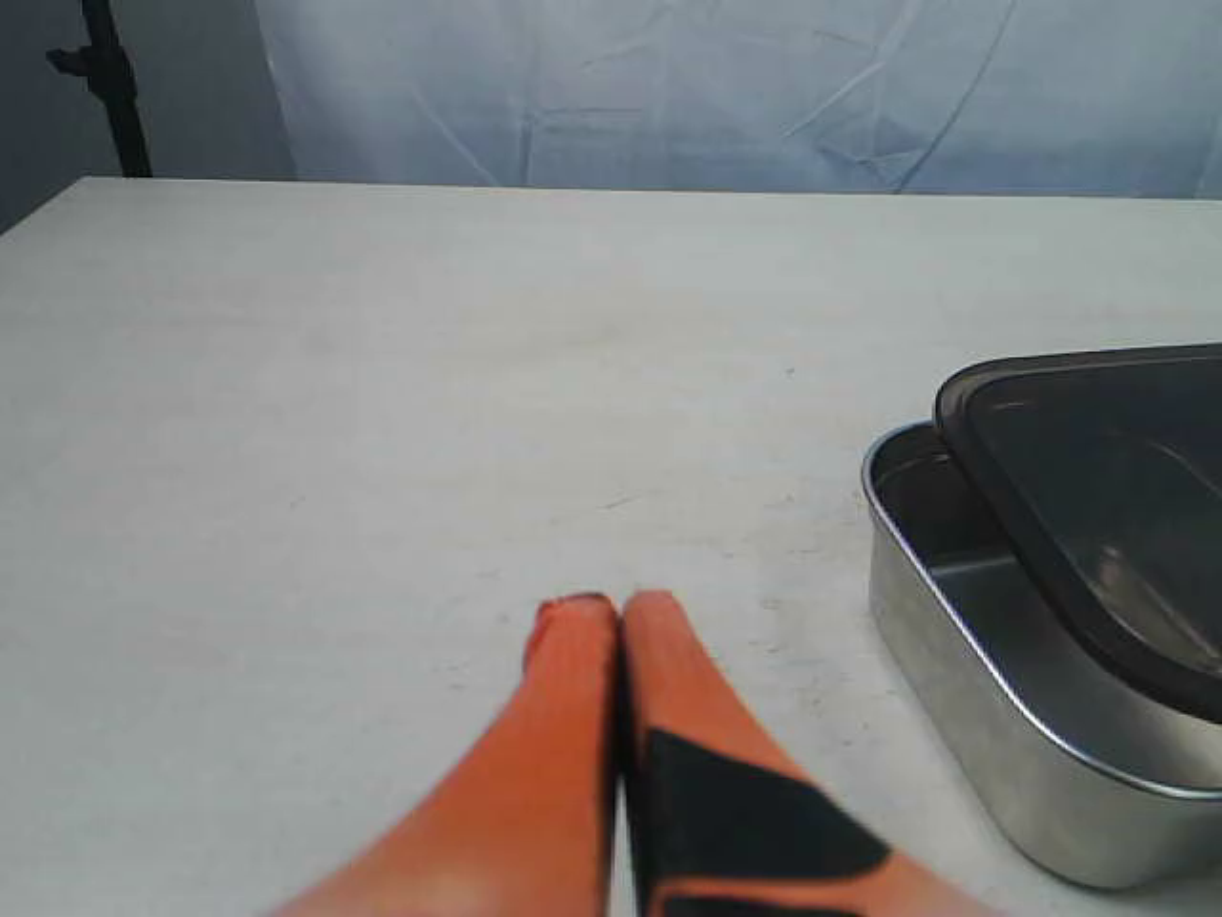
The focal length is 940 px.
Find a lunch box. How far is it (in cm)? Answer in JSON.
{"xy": [993, 669], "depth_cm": 25.0}
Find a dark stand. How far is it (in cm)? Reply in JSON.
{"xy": [109, 85], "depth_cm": 66.9}
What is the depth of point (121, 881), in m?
0.265
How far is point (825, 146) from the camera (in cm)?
69.3
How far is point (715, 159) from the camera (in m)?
0.705
